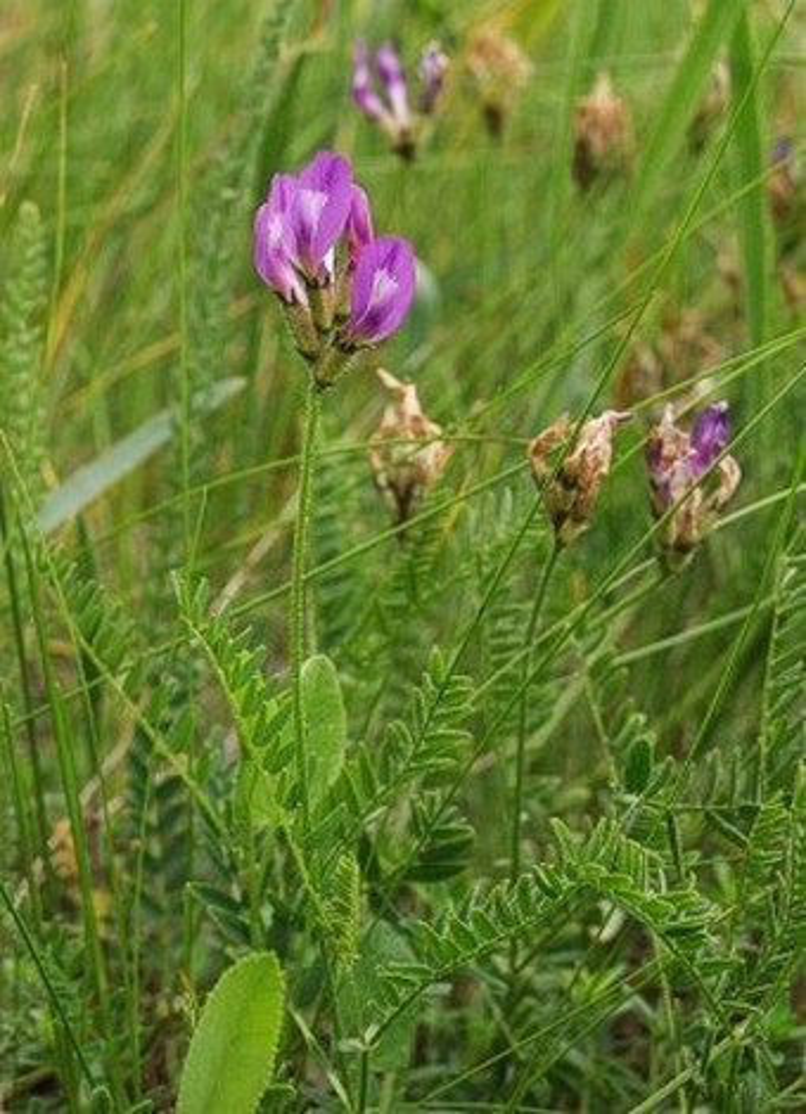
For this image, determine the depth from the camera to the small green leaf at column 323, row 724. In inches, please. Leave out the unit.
21

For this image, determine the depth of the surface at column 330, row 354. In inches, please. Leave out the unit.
19

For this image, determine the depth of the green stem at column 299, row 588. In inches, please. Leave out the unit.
19

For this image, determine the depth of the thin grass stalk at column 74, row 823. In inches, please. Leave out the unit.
21

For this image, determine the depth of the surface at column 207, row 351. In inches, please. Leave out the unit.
27

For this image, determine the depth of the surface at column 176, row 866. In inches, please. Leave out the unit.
24

